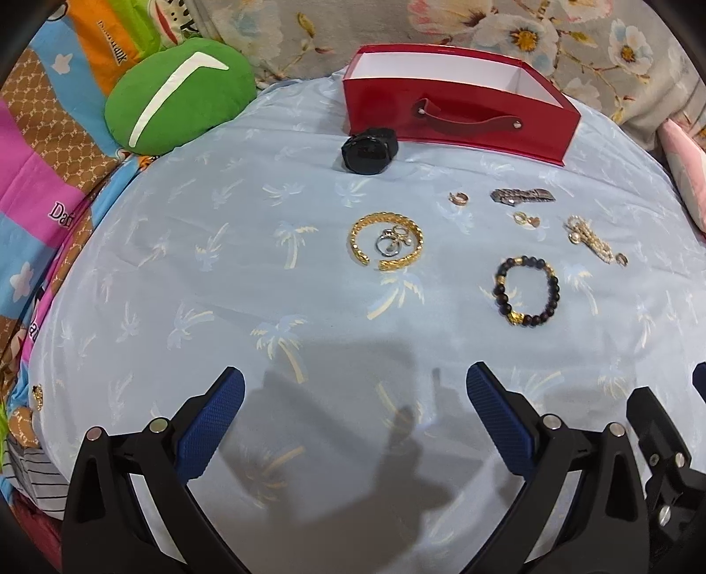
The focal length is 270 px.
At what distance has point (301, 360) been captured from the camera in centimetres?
17.3

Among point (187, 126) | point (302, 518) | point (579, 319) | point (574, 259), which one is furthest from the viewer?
point (187, 126)

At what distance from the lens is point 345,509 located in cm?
11.8

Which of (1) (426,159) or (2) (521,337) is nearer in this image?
(2) (521,337)

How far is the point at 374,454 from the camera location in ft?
0.448

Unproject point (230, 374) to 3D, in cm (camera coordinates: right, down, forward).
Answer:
(-4.9, 3.5, 9.8)

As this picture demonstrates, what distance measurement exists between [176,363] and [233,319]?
0.061 m

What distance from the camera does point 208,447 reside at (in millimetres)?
71

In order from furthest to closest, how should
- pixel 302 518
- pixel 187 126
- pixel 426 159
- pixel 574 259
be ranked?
1. pixel 187 126
2. pixel 426 159
3. pixel 574 259
4. pixel 302 518

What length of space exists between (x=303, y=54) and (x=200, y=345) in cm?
62.9

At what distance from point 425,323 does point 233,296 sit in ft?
0.490

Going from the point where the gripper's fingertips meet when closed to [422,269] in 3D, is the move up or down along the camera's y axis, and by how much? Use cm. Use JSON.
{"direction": "up", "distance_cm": 4.8}

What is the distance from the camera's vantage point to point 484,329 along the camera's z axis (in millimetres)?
172

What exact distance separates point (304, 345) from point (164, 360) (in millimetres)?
123

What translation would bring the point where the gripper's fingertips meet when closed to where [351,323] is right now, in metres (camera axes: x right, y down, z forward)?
(-0.001, -0.010, 0.054)

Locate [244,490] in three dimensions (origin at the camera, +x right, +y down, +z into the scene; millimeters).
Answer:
(-69, 128, 126)

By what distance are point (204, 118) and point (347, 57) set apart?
342 millimetres

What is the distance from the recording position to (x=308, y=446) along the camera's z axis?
14.2cm

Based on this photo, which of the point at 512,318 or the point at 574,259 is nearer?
the point at 512,318

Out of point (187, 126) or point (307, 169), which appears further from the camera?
point (187, 126)

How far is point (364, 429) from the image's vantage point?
0.477ft

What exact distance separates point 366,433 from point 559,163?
1.388ft

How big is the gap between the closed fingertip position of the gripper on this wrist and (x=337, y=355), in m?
0.045

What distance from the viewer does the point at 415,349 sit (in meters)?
0.170

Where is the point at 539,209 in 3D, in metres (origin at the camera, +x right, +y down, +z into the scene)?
(0.200, -0.082, 0.234)

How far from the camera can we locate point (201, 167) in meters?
0.347

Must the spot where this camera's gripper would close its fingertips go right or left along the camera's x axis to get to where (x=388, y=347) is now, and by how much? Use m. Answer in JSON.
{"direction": "right", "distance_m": 0.023}
